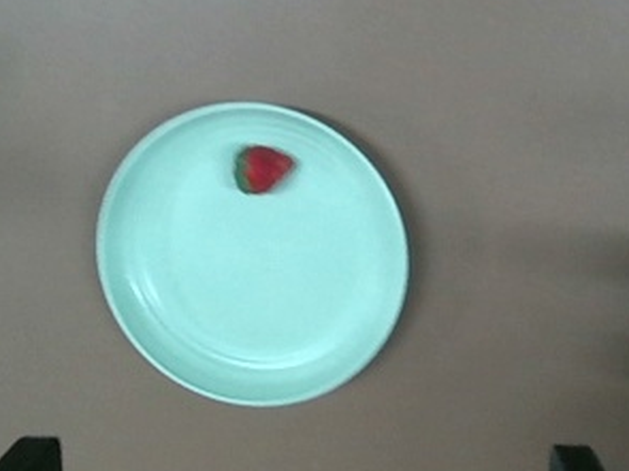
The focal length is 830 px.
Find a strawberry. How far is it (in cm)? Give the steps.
Position in the image: (265, 171)
Opposite edges: (235, 170), (293, 170)
Span in the image = 293 − 235 = 58 px
True span ≈ 3.8 cm
Distance from the camera = focal length × true span ÷ span in the image = 830 × 3.8 ÷ 58 = 54.4 cm
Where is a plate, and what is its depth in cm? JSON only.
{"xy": [229, 299], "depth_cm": 55.2}
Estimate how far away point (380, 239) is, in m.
0.529
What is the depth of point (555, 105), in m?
0.512
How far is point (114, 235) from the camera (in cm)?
53.6
